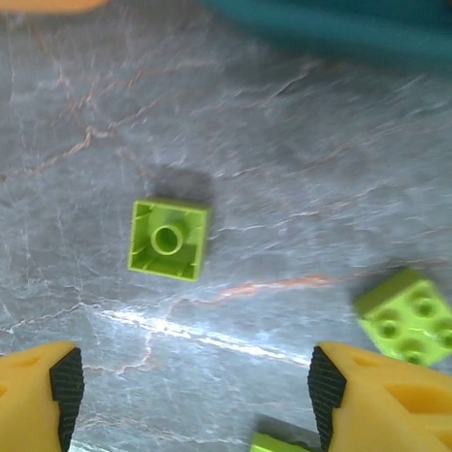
### Would a gripper moving from the square yellow-green lego at (168, 239) to the four-stud yellow-green lego at (412, 315) need to go rightward in the frame?
Yes

### Is it true or false that the square yellow-green lego at (168, 239) lies on the side of the four-stud yellow-green lego at (412, 315) opposite the right?
True

### If y counts upward from the bottom of the image, does max(y of the square yellow-green lego at (168, 239), y of the four-stud yellow-green lego at (412, 315)) equal the y of the square yellow-green lego at (168, 239)?
Yes

